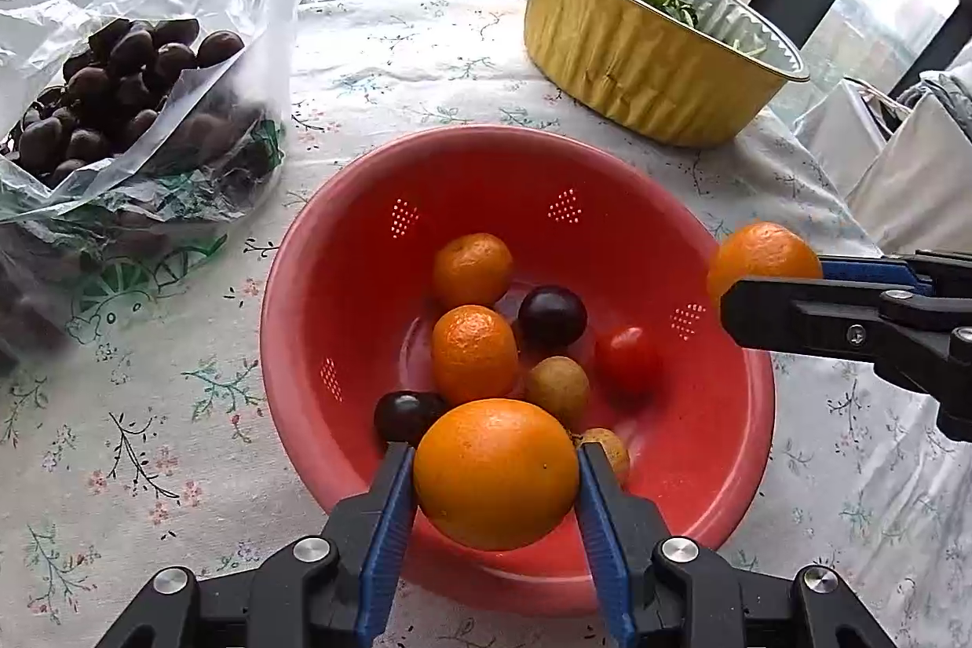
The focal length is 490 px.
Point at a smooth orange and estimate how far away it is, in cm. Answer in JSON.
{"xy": [493, 467], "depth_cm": 9.9}
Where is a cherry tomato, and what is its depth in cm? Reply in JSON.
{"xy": [628, 357], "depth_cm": 20.4}
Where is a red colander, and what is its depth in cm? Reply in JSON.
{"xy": [349, 315], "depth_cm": 18.1}
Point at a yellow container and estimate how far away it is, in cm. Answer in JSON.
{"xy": [681, 84], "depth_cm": 27.3}
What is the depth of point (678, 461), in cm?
18.5
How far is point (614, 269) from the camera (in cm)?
23.3
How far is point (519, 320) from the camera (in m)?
0.212
